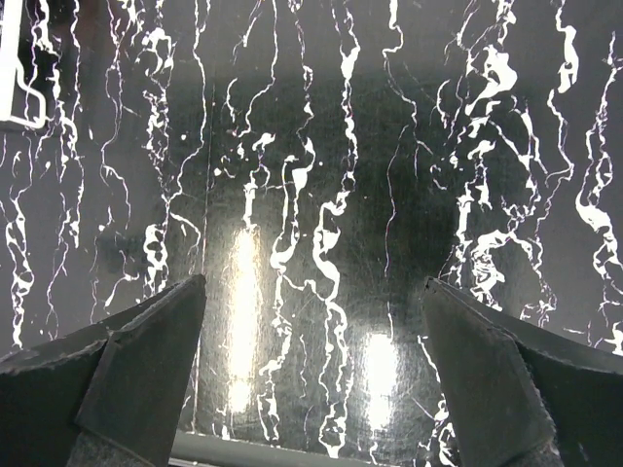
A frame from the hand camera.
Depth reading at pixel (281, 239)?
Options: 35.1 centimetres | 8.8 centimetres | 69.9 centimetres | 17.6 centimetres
35.1 centimetres

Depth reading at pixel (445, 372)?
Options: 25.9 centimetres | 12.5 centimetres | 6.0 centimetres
12.5 centimetres

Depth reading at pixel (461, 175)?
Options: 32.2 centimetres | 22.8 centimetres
32.2 centimetres

